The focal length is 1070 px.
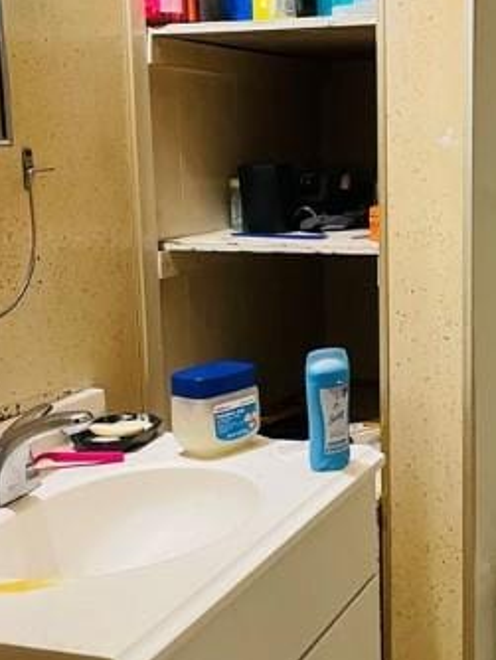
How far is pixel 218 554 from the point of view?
1.09 metres

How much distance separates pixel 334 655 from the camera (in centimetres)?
131

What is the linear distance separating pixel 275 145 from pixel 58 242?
651 mm

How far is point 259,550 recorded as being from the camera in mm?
1110

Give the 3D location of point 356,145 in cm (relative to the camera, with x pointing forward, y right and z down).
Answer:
(214, 22, -37)

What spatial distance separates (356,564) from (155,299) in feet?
1.91

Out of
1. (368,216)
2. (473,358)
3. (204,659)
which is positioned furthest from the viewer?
(368,216)

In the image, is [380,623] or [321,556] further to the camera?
[380,623]

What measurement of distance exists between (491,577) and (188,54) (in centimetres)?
97

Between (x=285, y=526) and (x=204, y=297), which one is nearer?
(x=285, y=526)

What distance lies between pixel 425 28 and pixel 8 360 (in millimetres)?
712

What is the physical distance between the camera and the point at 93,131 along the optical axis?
1.60 meters

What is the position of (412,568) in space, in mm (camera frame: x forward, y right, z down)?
(1584, 245, 355)

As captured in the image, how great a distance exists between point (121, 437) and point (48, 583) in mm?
450

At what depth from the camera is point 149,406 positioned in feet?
5.71

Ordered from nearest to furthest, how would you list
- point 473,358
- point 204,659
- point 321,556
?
point 204,659 < point 321,556 < point 473,358

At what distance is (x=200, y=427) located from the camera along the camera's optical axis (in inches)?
55.5

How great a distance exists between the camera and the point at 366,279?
2.19 meters

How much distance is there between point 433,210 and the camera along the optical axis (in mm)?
1473

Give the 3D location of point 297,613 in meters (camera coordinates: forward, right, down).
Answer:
(1.20, 0.06, 0.32)

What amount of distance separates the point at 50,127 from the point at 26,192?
4.2 inches

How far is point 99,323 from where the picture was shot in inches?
64.3

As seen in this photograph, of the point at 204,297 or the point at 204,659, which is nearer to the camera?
the point at 204,659
